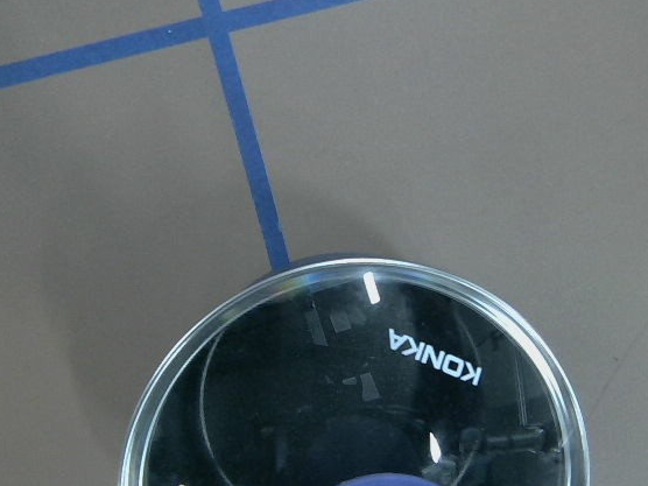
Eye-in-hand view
How far off is point x=188, y=51 from whoever took this picture? It's about 26.6 cm away.
Tell me the distance between the camera and point x=634, y=149. Roughly 28.4 cm.
depth from camera for point x=529, y=83 It's roughly 27.7 cm from the lens.
What's the depth of point x=65, y=202 in this frame? Maybe 26.9 cm.
Distance of point x=35, y=21 from the lens? Around 26.1 cm.
Find the distance between point x=631, y=324 and the camera. 29.3 cm from the camera.
